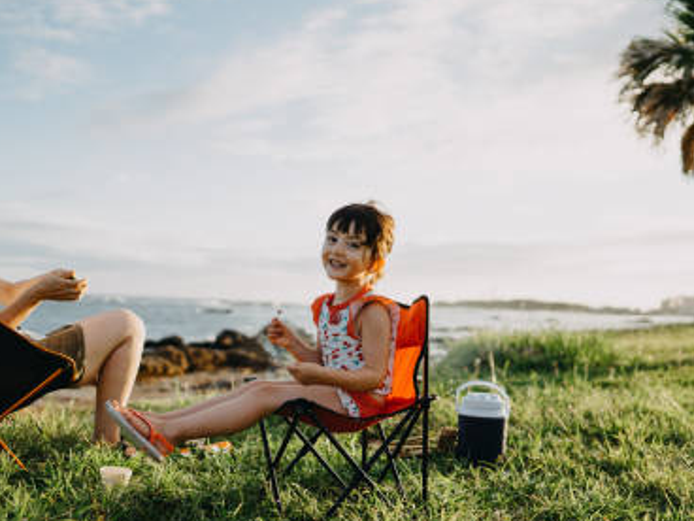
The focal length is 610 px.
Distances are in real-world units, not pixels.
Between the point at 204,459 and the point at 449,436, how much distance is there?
4.96ft

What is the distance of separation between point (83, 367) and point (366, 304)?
5.02 feet

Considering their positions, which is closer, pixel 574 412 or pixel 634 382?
pixel 574 412

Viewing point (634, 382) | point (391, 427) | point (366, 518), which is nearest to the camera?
point (366, 518)

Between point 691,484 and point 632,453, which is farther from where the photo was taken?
point 632,453

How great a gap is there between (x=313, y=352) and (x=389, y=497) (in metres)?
0.74

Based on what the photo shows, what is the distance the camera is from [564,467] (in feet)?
11.8

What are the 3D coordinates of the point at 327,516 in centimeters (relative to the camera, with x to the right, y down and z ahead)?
(-8, 104, 253)

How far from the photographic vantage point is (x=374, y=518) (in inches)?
96.9

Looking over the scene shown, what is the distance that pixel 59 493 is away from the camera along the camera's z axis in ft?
8.40

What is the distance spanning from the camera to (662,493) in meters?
3.12

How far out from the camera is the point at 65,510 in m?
2.27

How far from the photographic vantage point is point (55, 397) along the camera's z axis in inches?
373

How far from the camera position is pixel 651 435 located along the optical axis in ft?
14.2

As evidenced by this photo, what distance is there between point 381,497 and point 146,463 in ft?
3.91

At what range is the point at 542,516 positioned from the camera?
2844mm

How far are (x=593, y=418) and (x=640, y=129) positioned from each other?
279 inches

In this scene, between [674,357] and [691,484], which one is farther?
[674,357]

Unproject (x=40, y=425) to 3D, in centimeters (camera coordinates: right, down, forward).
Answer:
(-191, 102, 381)

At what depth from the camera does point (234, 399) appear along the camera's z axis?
8.58 ft

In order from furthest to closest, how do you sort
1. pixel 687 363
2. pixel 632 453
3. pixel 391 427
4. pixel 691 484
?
1. pixel 687 363
2. pixel 391 427
3. pixel 632 453
4. pixel 691 484

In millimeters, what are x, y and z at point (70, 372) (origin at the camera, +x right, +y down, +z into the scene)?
(-1293, 523, 2861)

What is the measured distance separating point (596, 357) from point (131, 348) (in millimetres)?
6557
